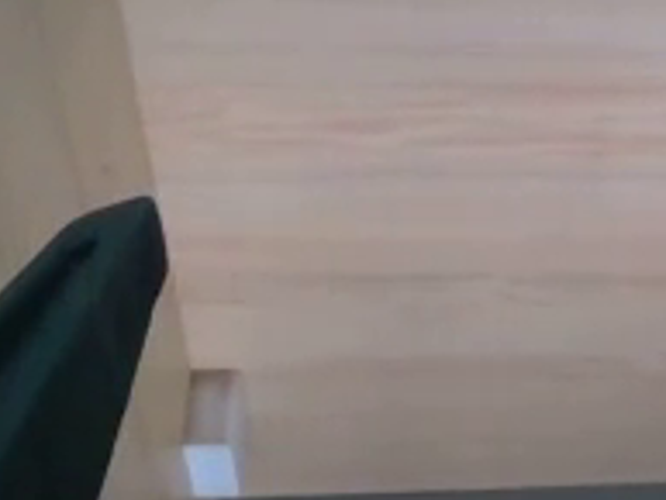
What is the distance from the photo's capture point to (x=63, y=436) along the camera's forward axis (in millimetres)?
110

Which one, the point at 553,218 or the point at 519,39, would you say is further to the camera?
the point at 553,218

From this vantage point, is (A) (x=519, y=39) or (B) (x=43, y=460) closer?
(B) (x=43, y=460)

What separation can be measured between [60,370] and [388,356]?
861mm

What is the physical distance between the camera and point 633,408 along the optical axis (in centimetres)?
102.4

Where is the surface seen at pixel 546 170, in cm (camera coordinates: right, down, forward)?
(15.4, -5.5, 81.8)

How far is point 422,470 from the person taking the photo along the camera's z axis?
1.086 m

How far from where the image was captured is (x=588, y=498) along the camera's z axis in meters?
1.086

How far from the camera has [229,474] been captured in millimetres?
939

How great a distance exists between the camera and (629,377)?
3.246 ft

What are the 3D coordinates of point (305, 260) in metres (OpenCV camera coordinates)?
(-0.020, 0.011, 0.879)

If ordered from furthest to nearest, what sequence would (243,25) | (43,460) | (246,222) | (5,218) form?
(246,222) → (243,25) → (5,218) → (43,460)

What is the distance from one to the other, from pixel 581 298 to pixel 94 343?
2.725 ft

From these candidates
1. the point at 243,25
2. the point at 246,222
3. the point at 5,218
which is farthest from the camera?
the point at 246,222

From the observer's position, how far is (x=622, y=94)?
769 millimetres

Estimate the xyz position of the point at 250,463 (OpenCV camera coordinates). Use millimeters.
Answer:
(-74, 200, 1070)

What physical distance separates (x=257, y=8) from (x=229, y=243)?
20.5cm

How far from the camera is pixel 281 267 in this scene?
88.4 cm

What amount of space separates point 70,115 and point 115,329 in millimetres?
521

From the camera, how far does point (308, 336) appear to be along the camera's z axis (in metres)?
0.943

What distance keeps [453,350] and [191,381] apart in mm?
216

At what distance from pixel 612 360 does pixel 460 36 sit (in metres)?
0.370
